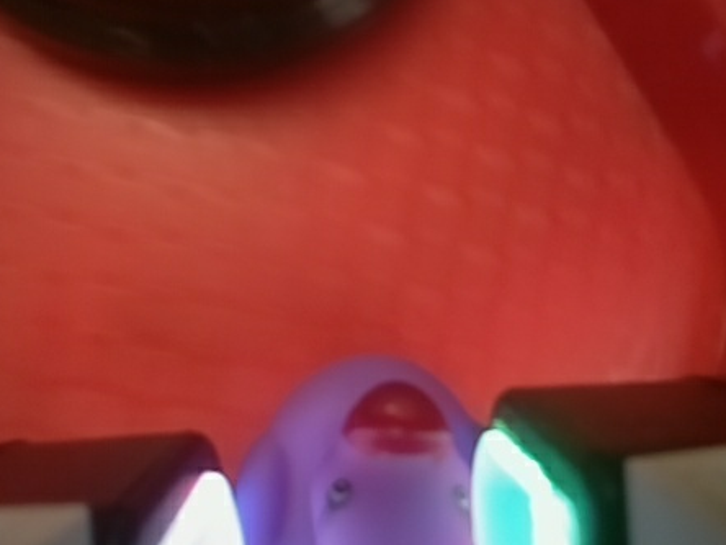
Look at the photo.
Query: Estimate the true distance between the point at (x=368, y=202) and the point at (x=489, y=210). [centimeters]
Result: 2.6 cm
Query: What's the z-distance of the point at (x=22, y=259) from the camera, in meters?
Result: 0.097 m from the camera.
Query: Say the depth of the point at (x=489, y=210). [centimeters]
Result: 11.4 cm, roughly.
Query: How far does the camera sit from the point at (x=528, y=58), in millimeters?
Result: 116 mm.
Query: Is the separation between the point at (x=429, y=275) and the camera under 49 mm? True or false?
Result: False
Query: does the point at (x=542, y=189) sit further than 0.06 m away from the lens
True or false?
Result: True
